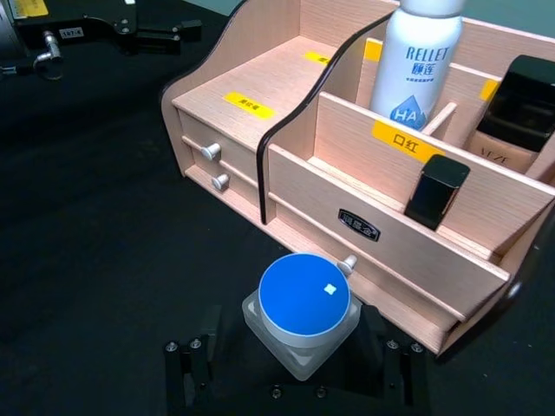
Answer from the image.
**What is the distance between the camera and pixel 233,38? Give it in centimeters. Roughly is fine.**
31 cm.

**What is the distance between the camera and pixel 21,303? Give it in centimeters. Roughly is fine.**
26 cm.

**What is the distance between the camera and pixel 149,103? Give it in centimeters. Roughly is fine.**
44 cm.

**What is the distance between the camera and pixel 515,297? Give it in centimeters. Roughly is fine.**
16 cm.

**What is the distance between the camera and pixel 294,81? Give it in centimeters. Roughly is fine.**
31 cm.

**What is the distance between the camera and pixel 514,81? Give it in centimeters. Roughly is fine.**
19 cm.

